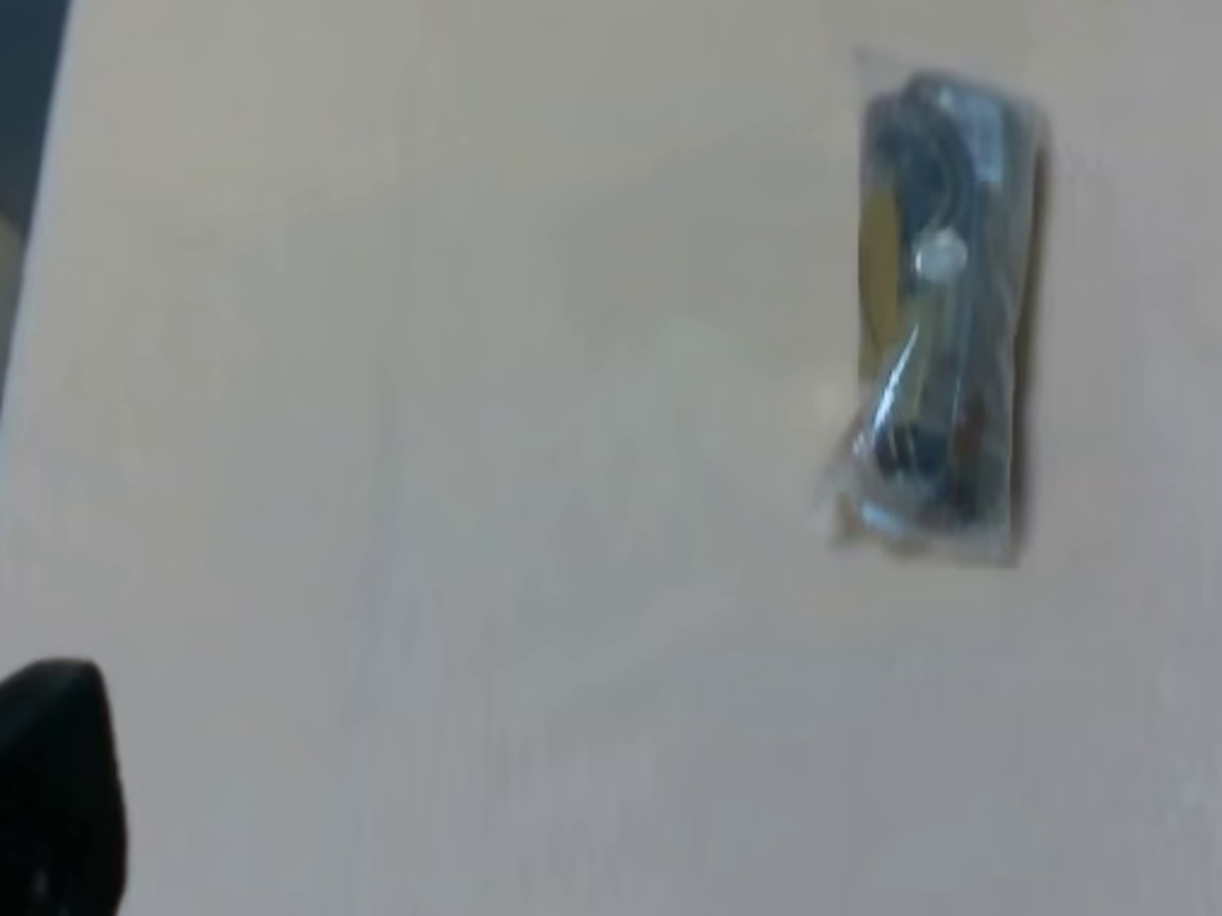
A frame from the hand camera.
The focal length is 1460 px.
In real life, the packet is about 12 cm long.
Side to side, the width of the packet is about 4 cm.
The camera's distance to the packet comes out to 35 cm.
